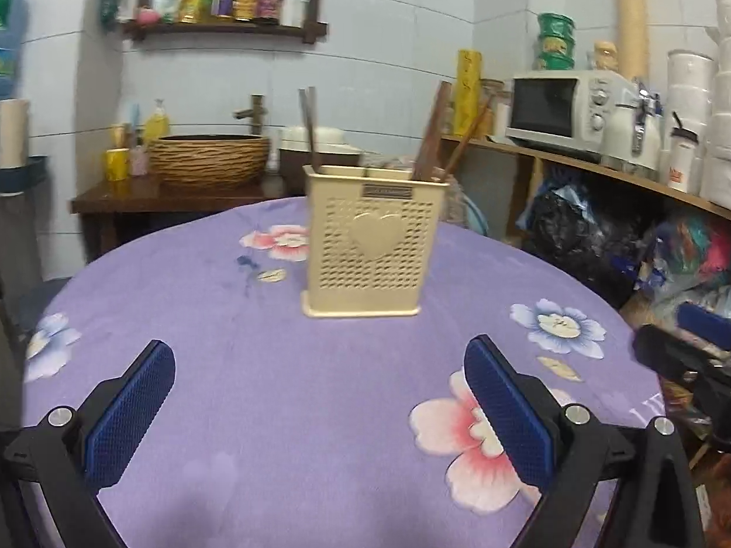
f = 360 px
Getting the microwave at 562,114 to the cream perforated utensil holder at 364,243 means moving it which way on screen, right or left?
Left
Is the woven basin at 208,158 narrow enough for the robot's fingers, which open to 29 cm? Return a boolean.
True
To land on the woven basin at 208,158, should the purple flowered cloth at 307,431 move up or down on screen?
Up
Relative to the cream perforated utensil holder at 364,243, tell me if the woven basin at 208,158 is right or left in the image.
Left
